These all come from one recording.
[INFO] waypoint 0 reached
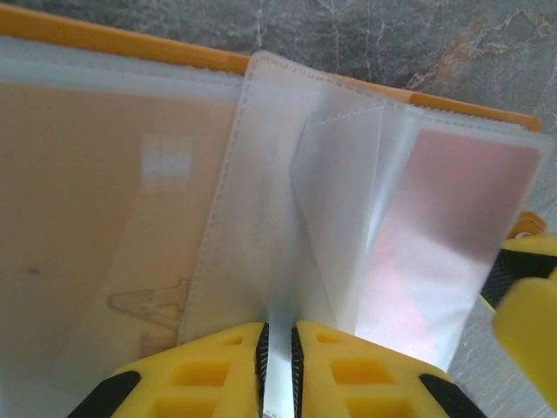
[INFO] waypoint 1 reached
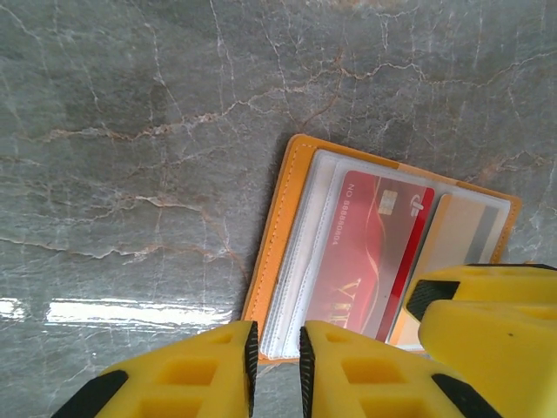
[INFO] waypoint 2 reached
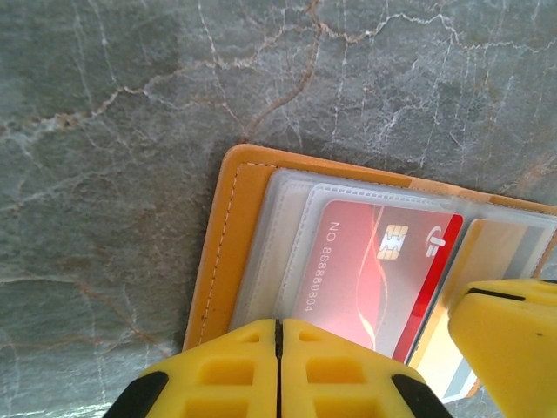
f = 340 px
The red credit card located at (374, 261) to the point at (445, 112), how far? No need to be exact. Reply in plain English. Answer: I get 2 in.
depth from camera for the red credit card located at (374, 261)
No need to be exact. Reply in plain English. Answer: Somewhere near 4 in.
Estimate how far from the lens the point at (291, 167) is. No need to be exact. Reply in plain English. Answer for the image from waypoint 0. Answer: It's roughly 3 in from the lens.
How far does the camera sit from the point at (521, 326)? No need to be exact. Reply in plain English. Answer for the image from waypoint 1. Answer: Roughly 3 in.
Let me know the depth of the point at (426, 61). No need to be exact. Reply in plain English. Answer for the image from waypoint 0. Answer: 4 in or so.
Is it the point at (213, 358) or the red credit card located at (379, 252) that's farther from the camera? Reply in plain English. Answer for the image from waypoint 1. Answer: The red credit card located at (379, 252) is the more distant one.
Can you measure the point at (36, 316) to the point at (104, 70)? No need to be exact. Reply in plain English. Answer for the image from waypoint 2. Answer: Roughly 2 in.
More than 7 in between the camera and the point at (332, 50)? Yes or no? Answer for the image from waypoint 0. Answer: no
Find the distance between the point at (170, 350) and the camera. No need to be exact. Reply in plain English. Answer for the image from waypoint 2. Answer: That's 4 in.
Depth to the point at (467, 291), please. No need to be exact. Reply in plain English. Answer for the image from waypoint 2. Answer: Around 5 in.
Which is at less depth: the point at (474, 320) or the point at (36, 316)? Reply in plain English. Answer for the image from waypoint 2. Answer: It looks like the point at (36, 316) is nearer.
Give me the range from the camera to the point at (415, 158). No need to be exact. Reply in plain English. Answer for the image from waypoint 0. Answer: It's roughly 4 in from the lens.
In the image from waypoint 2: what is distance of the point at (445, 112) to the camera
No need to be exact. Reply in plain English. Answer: About 4 in.
